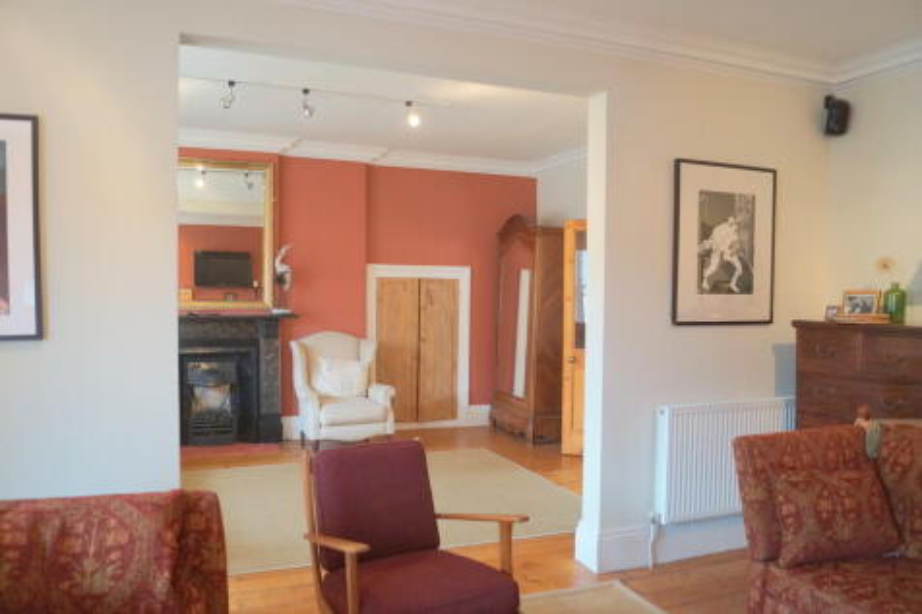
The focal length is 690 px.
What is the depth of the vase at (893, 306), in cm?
320.1
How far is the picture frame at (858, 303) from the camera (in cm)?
334.9
